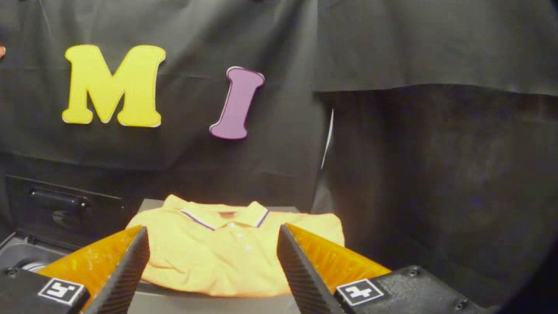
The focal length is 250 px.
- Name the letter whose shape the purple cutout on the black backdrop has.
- The letter I
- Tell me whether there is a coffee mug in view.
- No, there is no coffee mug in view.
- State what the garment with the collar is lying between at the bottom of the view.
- The two gripper fingers
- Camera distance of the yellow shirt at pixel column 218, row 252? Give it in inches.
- I'd say 14.8 in.
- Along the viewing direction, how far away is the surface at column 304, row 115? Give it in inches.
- The camera is 38.0 in from the surface at column 304, row 115.
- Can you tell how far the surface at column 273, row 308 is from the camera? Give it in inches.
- Depth: 13.0 in.
